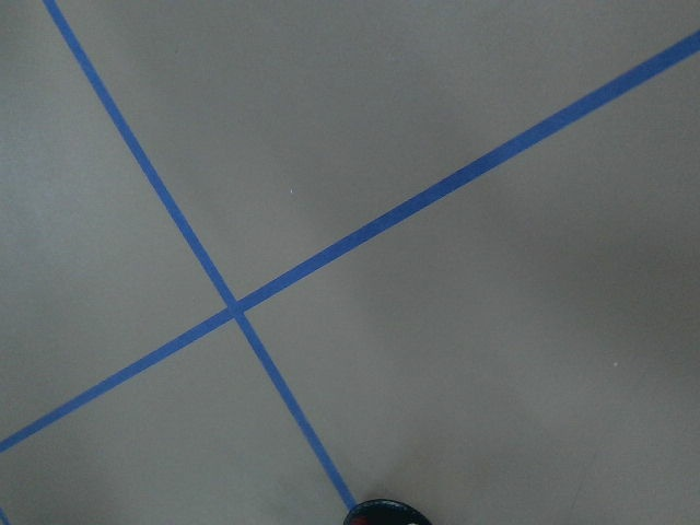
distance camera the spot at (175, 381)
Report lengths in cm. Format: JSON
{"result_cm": 43.2}
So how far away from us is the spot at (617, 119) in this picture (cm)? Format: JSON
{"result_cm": 29.2}
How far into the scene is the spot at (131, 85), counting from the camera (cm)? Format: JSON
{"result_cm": 38.7}
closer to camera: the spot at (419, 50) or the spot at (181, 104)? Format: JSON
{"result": "spot at (419, 50)"}
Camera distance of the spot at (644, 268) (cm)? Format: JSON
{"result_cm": 30.3}
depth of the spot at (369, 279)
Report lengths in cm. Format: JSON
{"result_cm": 35.8}
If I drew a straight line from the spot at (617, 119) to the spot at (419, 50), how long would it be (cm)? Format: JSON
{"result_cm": 12.5}
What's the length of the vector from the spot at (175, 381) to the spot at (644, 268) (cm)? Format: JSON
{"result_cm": 36.5}
